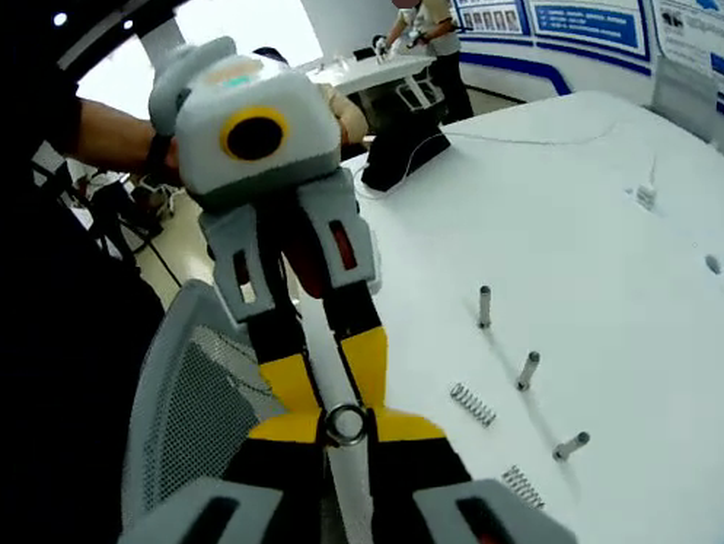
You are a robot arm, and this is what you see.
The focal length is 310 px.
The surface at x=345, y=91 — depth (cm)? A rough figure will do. 176 centimetres or so.
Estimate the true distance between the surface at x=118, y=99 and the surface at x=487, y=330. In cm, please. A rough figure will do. Around 469 centimetres, point to point.
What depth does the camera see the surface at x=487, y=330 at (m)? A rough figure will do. Depth: 0.31 metres.
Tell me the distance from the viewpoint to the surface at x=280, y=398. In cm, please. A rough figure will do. Depth: 12 centimetres.
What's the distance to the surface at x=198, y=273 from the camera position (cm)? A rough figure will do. It's about 208 centimetres away.
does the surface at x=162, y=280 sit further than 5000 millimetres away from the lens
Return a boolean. false
